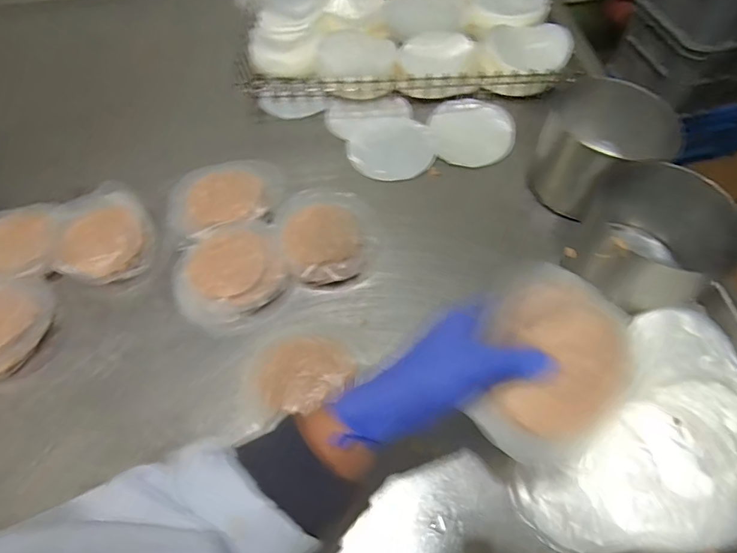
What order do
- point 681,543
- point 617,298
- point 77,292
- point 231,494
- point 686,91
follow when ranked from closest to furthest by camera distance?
point 231,494 < point 681,543 < point 617,298 < point 77,292 < point 686,91

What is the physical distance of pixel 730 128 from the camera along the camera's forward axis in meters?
1.489

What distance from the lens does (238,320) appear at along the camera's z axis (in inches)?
20.03

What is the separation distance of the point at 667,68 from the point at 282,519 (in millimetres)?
1663

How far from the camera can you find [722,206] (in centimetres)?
42.5

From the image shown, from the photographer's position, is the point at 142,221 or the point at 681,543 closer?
the point at 681,543

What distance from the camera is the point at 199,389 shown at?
484 mm

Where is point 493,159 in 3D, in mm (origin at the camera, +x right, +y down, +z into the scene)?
(174, -160, 619)

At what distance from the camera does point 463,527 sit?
0.396 metres

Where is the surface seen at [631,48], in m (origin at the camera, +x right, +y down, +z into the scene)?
(0.874, -0.751, 1.463)

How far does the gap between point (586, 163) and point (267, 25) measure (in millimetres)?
587

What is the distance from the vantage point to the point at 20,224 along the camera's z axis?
583 mm

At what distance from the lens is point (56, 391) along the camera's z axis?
48.9cm

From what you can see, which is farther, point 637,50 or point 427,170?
point 637,50

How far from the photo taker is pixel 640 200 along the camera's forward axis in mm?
499

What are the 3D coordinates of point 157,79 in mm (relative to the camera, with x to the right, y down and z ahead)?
(-436, -408, 983)

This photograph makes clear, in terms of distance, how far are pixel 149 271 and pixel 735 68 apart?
5.502ft

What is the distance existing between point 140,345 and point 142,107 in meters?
0.678

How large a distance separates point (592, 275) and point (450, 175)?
230 millimetres

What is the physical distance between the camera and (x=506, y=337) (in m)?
0.302

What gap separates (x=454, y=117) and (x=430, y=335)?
1.487 feet

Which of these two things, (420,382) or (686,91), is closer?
(420,382)

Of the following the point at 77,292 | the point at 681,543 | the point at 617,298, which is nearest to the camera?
the point at 681,543
